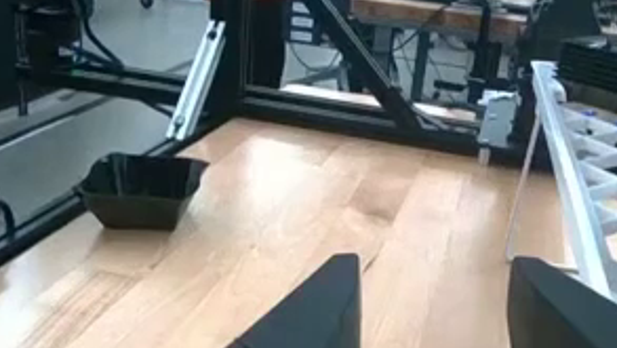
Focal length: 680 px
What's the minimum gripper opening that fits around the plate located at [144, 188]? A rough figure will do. Approximately 84 millimeters.
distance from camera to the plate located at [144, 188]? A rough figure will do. Approximately 548 millimeters.
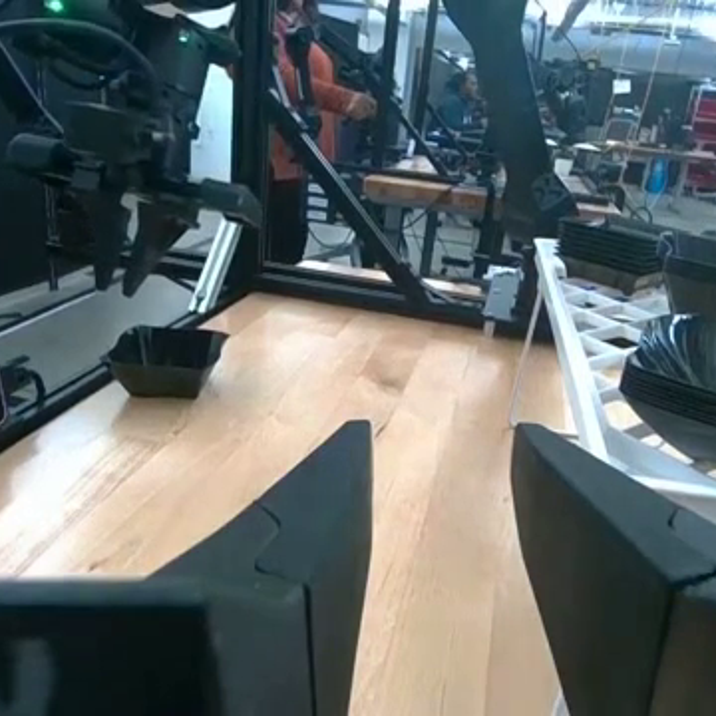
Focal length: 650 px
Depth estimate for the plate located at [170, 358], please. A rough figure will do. Approximately 547 millimeters.
